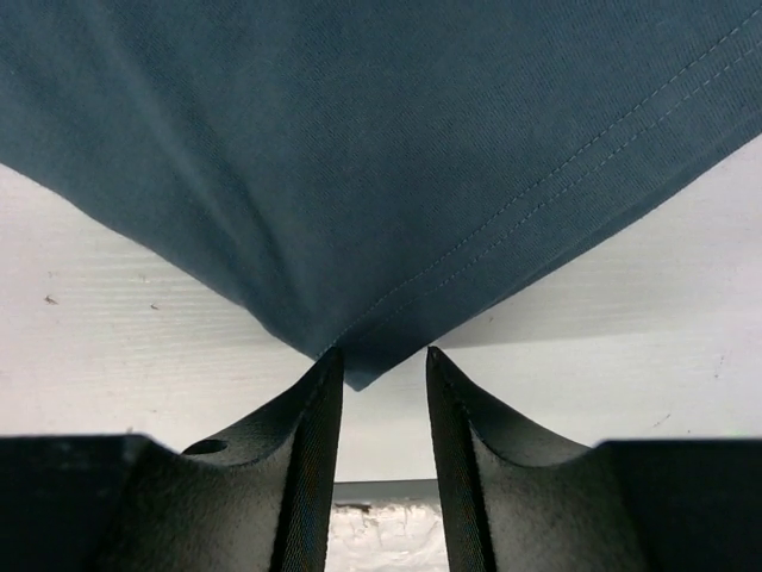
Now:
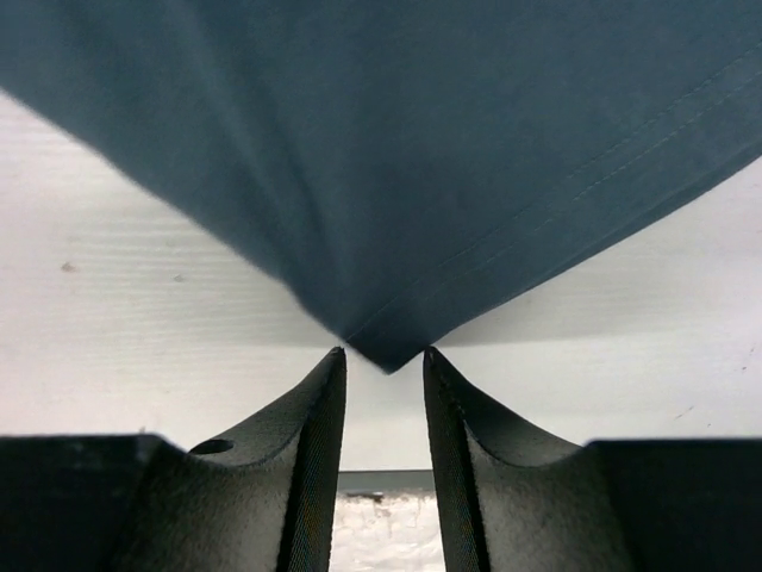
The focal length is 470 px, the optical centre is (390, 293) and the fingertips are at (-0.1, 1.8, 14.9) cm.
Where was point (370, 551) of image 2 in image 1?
[364, 559]
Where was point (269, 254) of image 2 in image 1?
[232, 284]
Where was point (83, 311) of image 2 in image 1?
[69, 339]
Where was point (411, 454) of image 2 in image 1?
[395, 465]
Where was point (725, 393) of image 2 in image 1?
[715, 392]
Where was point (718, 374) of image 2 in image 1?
[706, 373]
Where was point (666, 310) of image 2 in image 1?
[648, 311]
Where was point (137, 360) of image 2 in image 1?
[123, 383]
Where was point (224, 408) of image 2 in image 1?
[210, 424]
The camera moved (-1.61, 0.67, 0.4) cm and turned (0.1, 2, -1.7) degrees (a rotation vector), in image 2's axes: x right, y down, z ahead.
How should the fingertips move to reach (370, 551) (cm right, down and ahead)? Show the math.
In image 1: (364, 559)
Lens distortion: small
With the camera's turn undone = (364, 559) rotated by (-0.1, -2, 1.7) degrees = (340, 560)
Shift in x = 340 - 370 = -30 px
Pixels from centre = 340 - 390 = -50 px
Depth = (focal length * move right - pixels from centre * move ahead) / shift = (470 * (-1.61) - (-50) * 0.4) / (-30) = (-756.7 - (-20)) / (-30) = -736.7 / (-30) = 24.6 cm
Right of the camera = (x - centre x) * depth / focal length = (370 - 390) * 24.6 / 470 = -1.0 cm
Down from the camera = (y - centre y) * depth / focal length = (551 - 293) * 24.6 / 470 = 13.5 cm
From the fingertips = (right, down, depth) - fingertips = (-1.0, 13.5, 24.6) - (-0.1, 1.8, 14.9) = (-0.9, 11.7, 9.7) cm
If I closed now, would that point be between the fingertips? no
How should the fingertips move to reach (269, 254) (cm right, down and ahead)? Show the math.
In image 1: (232, 284)
Lens distortion: small
With the camera's turn undone = (232, 284) rotated by (-0.1, -2, 1.7) degrees = (214, 280)
Shift in x = 214 - 269 = -55 px
Pixels from centre = 214 - 390 = -176 px
Depth = (focal length * move right - pixels from centre * move ahead) / shift = (470 * (-1.61) - (-176) * 0.4) / (-55) = (-756.7 - (-70.4)) / (-55) = -686.3 / (-55) = 12.5 cm
Right of the camera = (x - centre x) * depth / focal length = (269 - 390) * 12.5 / 470 = -3.2 cm
Down from the camera = (y - centre y) * depth / focal length = (254 - 293) * 12.5 / 470 = -1.0 cm
From the fingertips = (right, down, depth) - fingertips = (-3.2, -1.0, 12.5) - (-0.1, 1.8, 14.9) = (-3.1, -2.8, -2.4) cm
If I closed now, would that point be between the fingertips? no
